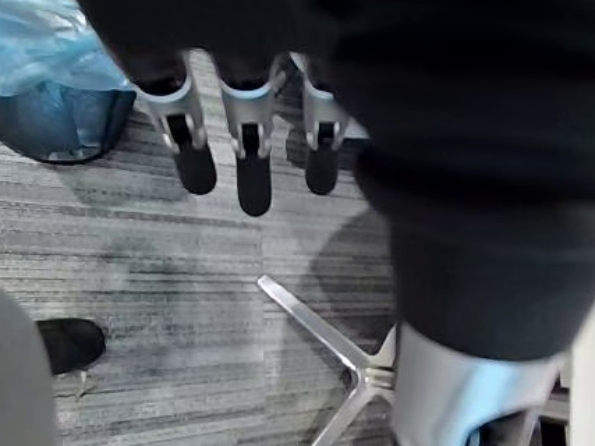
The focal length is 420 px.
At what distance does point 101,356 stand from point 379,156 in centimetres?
55.0

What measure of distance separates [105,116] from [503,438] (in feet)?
1.61

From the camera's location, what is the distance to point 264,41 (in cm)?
6.4

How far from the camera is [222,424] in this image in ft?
1.83

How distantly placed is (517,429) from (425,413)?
1.4cm

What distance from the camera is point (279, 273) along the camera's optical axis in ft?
2.15

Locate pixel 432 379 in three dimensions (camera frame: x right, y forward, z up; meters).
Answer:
(0.021, 0.064, -0.025)

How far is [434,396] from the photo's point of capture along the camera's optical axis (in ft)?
0.21

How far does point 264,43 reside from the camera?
6.5cm

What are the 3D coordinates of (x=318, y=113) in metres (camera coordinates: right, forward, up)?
(0.007, 0.150, 0.037)

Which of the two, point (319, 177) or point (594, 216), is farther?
point (319, 177)

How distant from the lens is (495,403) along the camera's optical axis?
0.06 m

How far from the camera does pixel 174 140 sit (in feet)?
0.52

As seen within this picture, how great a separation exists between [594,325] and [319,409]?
0.56 metres

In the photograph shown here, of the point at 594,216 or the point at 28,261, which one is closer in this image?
the point at 594,216

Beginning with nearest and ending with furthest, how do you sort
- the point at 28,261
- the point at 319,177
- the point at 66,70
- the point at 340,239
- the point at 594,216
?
the point at 594,216
the point at 319,177
the point at 66,70
the point at 28,261
the point at 340,239

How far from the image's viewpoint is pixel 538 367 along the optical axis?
5.8 cm

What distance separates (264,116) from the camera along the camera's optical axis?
15.0 cm

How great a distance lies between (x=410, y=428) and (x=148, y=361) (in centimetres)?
53.5

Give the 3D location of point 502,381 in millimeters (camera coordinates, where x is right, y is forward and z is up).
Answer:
(30, 59, -23)

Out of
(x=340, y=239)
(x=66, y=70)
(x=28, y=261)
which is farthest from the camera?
(x=340, y=239)

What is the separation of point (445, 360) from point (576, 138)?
0.03 m
